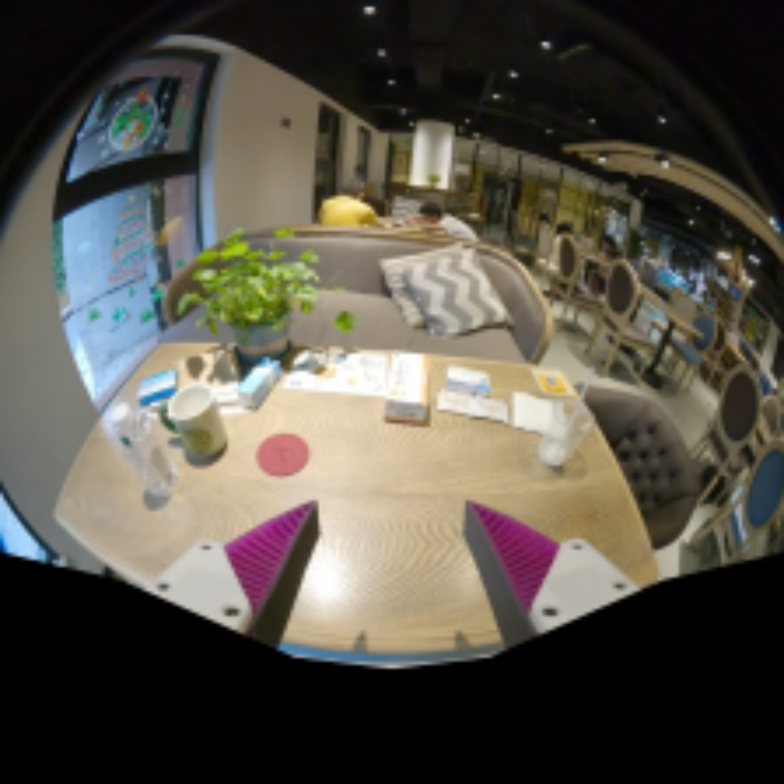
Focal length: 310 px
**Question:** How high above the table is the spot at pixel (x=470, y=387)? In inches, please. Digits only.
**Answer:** 0.6

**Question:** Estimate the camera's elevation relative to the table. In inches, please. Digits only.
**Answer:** 15.2

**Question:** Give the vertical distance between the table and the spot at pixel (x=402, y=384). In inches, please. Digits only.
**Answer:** 2.0

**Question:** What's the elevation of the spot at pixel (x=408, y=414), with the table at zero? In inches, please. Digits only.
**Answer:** 0.8

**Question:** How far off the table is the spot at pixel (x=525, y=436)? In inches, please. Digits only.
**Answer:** 0.0

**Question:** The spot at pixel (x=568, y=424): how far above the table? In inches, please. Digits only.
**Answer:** 3.8

